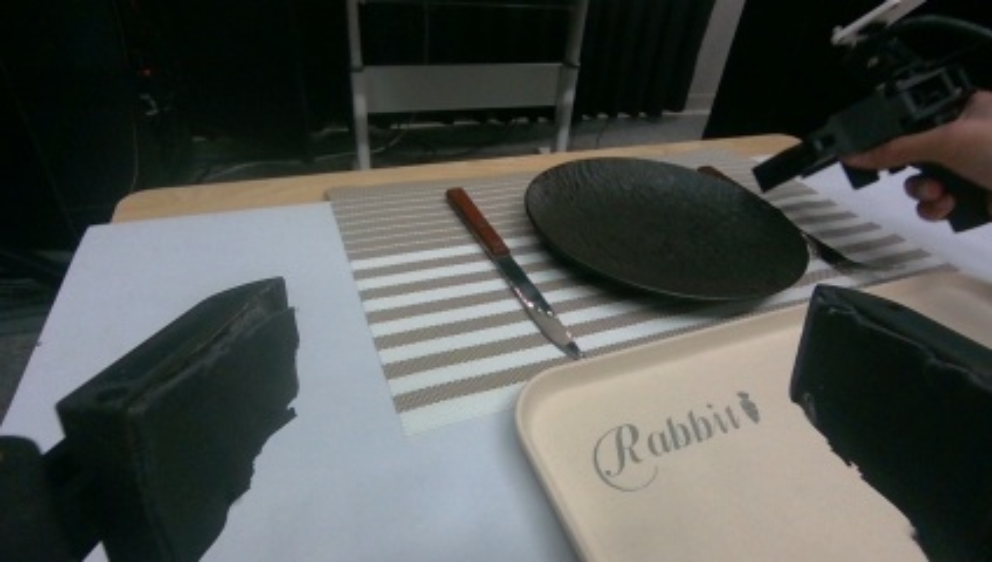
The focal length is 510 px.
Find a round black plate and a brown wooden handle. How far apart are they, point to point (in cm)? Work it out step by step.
Round black plate: at (651, 223), depth ≈ 40.4 cm
Brown wooden handle: at (459, 202), depth ≈ 40.8 cm
Difference across the image ≈ 15.4 cm
Depth difference = 40.8 − 40.4 = 0.4 cm
Total distance = √(difference across the image² + depth difference²) = √(15.4² + 0.4²) = 15.4 cm
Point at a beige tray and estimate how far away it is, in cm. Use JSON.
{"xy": [731, 488], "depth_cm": 22.5}
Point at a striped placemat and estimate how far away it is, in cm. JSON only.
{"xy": [464, 347], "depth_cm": 28.7}
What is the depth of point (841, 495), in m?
0.226
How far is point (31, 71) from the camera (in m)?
1.066
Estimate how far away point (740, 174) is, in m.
0.525
